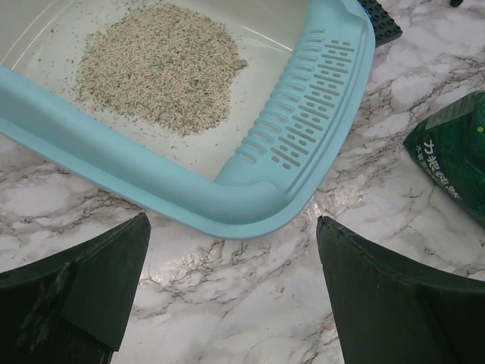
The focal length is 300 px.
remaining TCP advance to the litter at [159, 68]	30 centimetres
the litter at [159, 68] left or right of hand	left
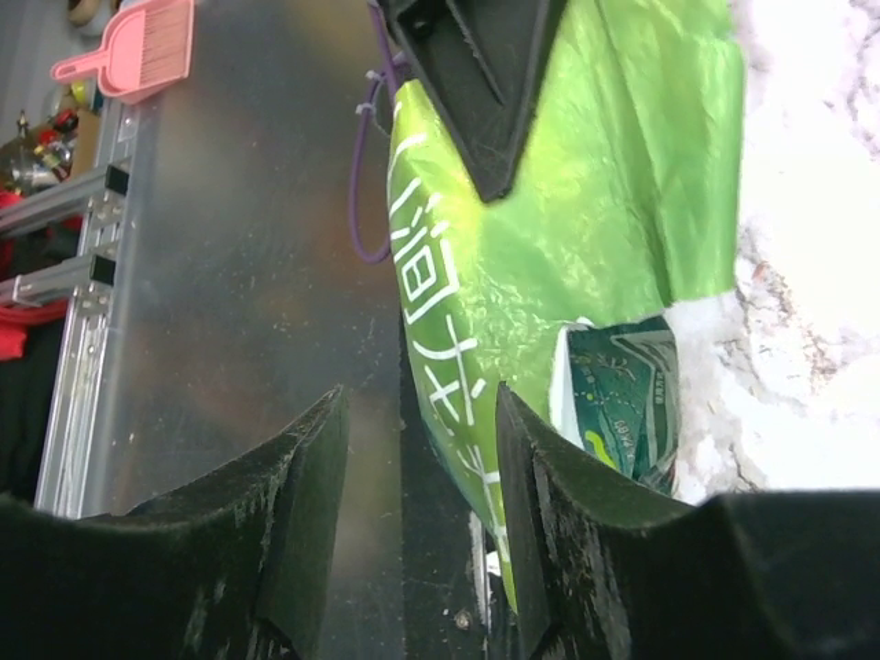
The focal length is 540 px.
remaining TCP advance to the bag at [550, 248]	7 centimetres
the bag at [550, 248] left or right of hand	right
